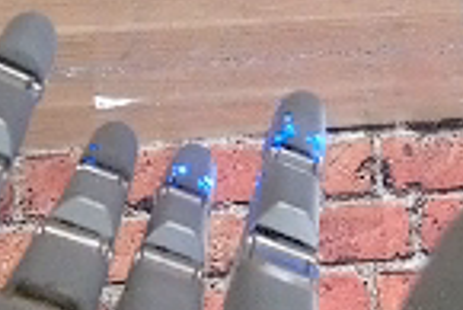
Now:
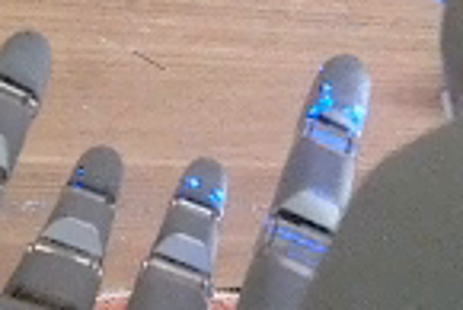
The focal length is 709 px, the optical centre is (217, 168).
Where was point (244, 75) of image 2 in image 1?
out of view
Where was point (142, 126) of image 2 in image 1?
out of view
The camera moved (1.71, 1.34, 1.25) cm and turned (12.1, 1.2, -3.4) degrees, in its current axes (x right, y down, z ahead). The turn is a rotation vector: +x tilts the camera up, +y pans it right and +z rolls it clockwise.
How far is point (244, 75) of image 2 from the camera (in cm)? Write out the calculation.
Same point in image 1: out of view, so can't triangulate
Estimated depth: about 32.8 cm
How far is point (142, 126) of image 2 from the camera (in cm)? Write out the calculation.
Same point in image 1: out of view, so can't triangulate
Estimated depth: about 37.3 cm
